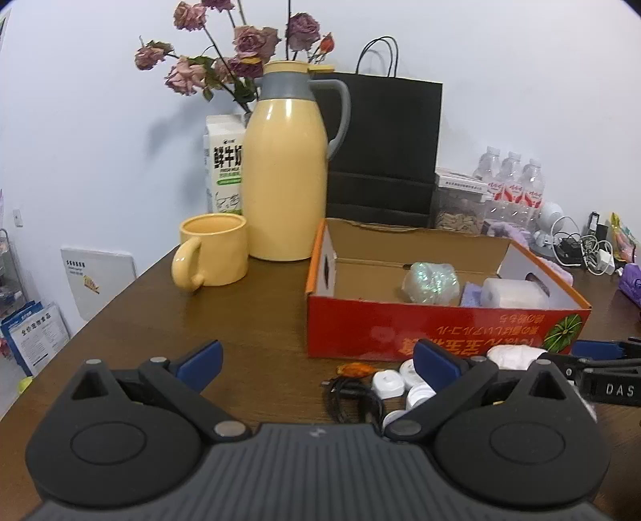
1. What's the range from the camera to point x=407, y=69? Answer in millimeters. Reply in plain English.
The z-distance from the camera to point x=407, y=69 is 539 millimeters.
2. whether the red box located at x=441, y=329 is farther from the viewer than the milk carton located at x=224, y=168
No.
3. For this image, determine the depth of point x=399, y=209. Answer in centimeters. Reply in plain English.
From the lens, point x=399, y=209 is about 56.5 centimeters away.
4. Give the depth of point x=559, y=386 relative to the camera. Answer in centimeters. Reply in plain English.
The distance from the camera to point x=559, y=386 is 6.6 centimeters.
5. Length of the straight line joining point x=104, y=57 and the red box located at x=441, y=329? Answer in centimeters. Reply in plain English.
The segment joining point x=104, y=57 and the red box located at x=441, y=329 has a length of 106.5 centimeters.
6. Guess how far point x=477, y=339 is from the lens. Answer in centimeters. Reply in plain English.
The estimated depth of point x=477, y=339 from the camera is 25.6 centimeters.
